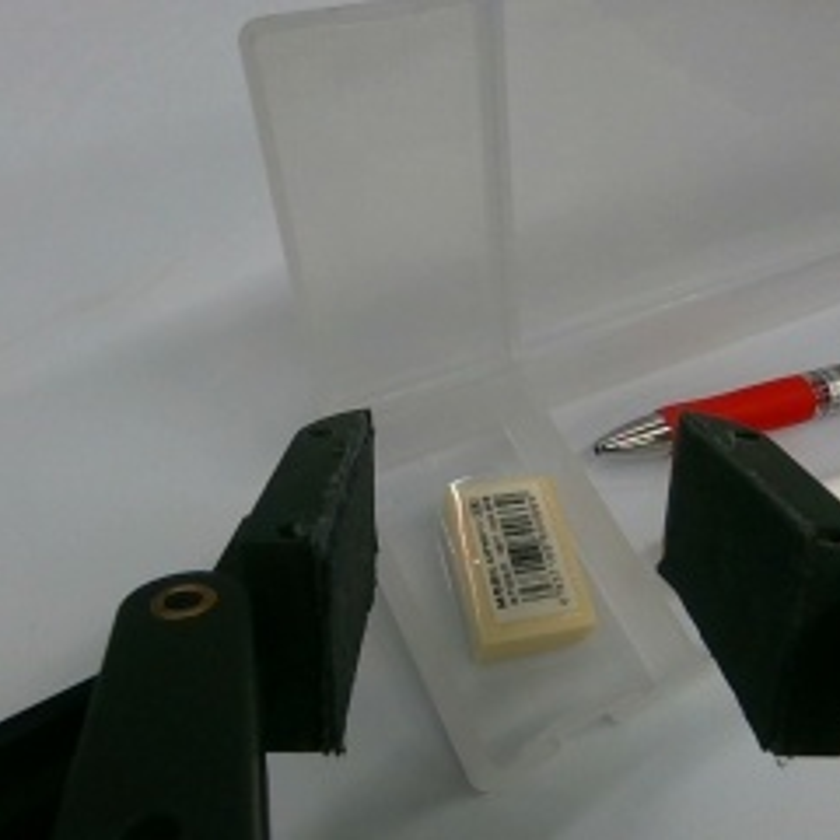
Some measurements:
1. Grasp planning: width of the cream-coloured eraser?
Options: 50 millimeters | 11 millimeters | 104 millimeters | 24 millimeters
24 millimeters
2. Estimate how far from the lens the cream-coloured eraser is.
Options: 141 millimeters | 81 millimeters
141 millimeters
